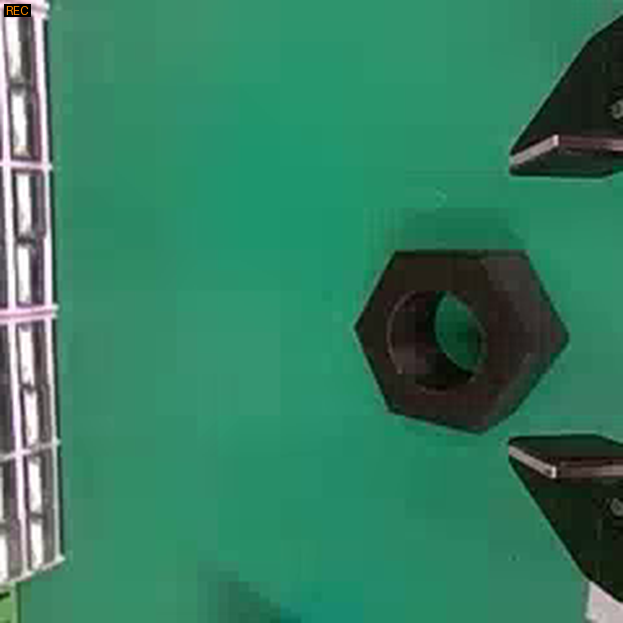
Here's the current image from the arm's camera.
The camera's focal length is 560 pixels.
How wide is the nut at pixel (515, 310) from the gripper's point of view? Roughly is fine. 10 cm.
